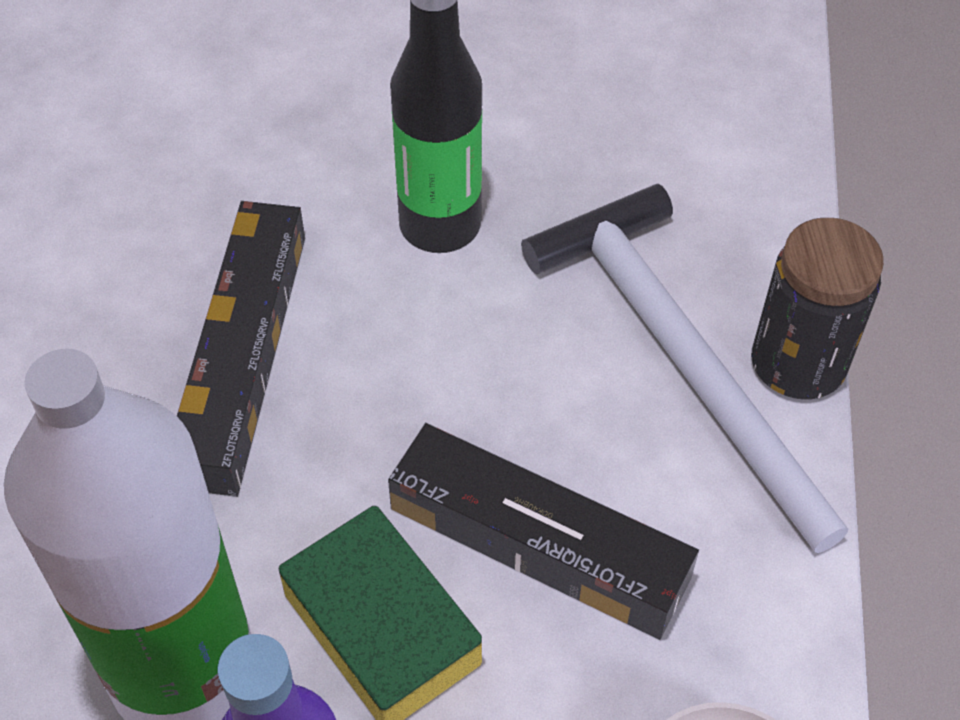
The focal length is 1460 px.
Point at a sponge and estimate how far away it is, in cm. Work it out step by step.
Pixel: (381, 615)
Edges: (325, 536), (440, 693)
Apparent size = sqrt((440 - 325)^2 + (693 - 536)^2) = 195 px
Physical size ≈ 11.5 cm
Distance from the camera = focal length * physical size / apparent size = 1460 * 11.5 / 195 = 86.1 cm
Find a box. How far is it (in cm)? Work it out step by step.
Pixel: (241, 340)
Edges: (200, 336), (274, 355)
Apparent size = sqrt((274 - 200)^2 + (355 - 336)^2) = 76 px
Physical size ≈ 5.1 cm
Distance from the camera = focal length * physical size / apparent size = 1460 * 5.1 / 76 = 98.0 cm
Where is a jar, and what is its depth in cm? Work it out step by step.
Pixel: (817, 307)
Edges: (767, 294), (866, 322)
Apparent size = sqrt((866 - 767)^2 + (322 - 294)^2) = 103 px
Physical size ≈ 6.3 cm
Distance from the camera = focal length * physical size / apparent size = 1460 * 6.3 / 103 = 89.3 cm
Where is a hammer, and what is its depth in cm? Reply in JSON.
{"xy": [687, 348], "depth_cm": 96.8}
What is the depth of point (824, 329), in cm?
90.2
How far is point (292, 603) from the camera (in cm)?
88.0
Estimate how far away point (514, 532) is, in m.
0.872
